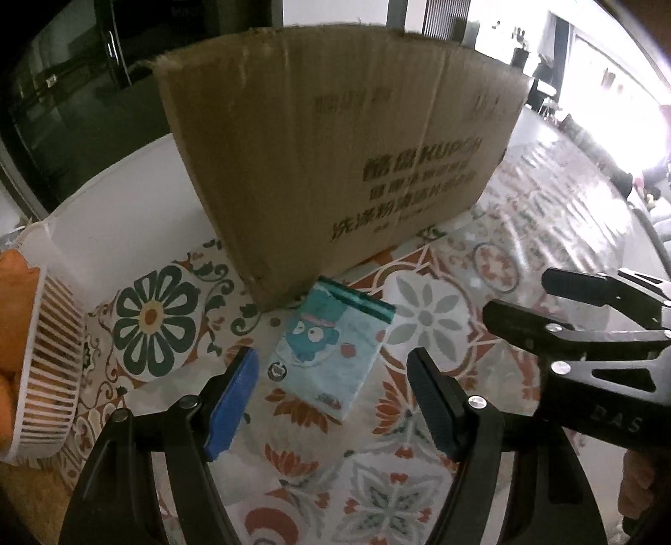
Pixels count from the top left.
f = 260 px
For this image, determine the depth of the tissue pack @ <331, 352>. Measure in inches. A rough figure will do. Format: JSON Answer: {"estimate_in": 5}
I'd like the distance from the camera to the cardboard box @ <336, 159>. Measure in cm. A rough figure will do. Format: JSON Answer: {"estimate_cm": 9}
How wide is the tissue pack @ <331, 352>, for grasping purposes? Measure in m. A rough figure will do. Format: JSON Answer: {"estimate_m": 0.05}
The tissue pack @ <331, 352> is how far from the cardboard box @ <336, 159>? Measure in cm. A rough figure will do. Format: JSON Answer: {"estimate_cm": 9}
